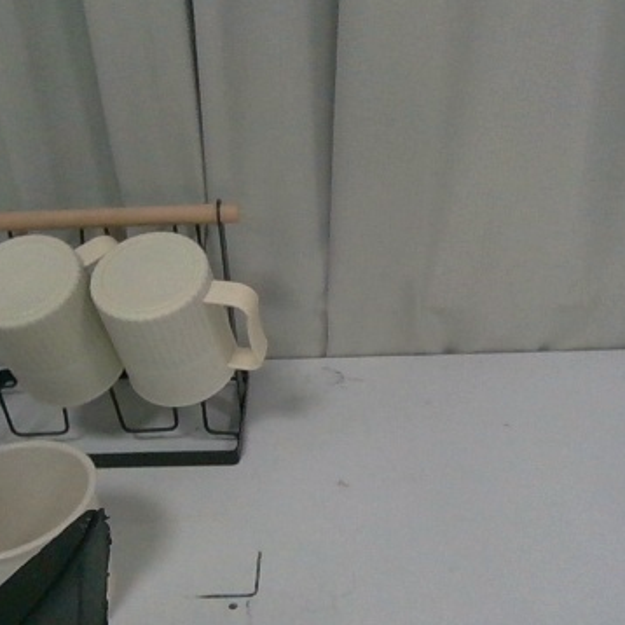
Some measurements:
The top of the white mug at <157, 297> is 6.8 inches above the work surface.
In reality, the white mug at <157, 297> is 3.4 inches wide.
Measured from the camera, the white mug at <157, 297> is 16.7 inches away.
